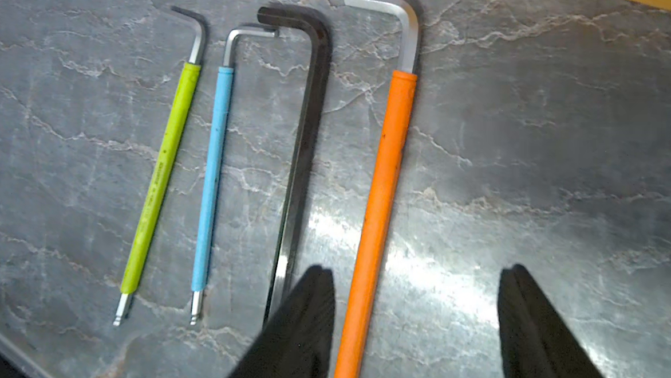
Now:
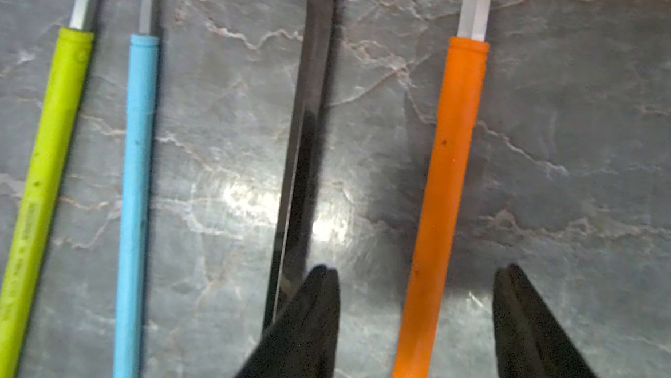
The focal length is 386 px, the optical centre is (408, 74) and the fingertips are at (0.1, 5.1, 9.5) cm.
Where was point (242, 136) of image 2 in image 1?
[274, 129]
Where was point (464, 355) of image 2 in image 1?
[400, 289]
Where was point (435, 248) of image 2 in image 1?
[377, 206]
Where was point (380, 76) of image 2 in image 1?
[355, 95]
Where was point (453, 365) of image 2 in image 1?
[393, 295]
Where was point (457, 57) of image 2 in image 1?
[396, 84]
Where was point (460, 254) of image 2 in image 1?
[399, 216]
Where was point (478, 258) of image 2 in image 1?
[411, 220]
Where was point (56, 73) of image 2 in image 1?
[180, 89]
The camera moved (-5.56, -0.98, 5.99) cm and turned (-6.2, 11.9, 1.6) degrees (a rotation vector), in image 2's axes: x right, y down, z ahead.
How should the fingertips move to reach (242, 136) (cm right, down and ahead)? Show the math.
Match in image 1: (274, 129)
Lens distortion: small
Corrected for the turn = (274, 129) rotated by (6.2, -11.9, -1.6) degrees = (179, 95)
Parallax in x = 179 − 242 = -63 px
Pixels from centre = 179 − 408 = -229 px
Depth = (focal length × move right − pixels from centre × move ahead) ÷ parallax = (386 × (-5.56) − (-229) × 5.99) ÷ (-63) = (-2146.16 − (-1371.71)) ÷ (-63) = -774.45 ÷ (-63) = 12.3 cm
Right of the camera = (x − centre x) × depth ÷ focal length = (242 − 408) × 12.3 ÷ 386 = -5.3 cm
Down from the camera = (y − centre y) × depth ÷ focal length = (136 − 74) × 12.3 ÷ 386 = 2.0 cm
From the fingertips = (right, down, depth) − fingertips = (-5.3, 2.0, 12.3) − (0.1, 5.1, 9.5) = (-5.4, -3.1, 2.8) cm
Would the fingertips close on that exact spot? no
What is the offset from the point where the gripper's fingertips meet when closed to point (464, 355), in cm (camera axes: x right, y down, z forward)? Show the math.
Match in image 1: (400, 289)
Lens distortion: small
Corrected for the turn = (400, 289) rotated by (6.2, -11.9, -1.6) degrees = (326, 243)
Parallax in x = 326 − 464 = -138 px
Pixels from centre = 326 − 408 = -82 px
Depth = (focal length × move right − pixels from centre × move ahead) ÷ parallax = (386 × (-5.56) − (-82) × 5.99) ÷ (-138) = (-2146.16 − (-491.18)) ÷ (-138) = -1654.98 ÷ (-138) = 12.0 cm
Right of the camera ≈ 1.7 cm
Down from the camera ≈ 8.2 cm
From the fingertips = (right, down, depth) − fingertips = (1.7, 8.2, 12.0) − (0.1, 5.1, 9.5) = (1.6, 3.1, 2.5) cm
Would the fingertips close on that exact spot? no
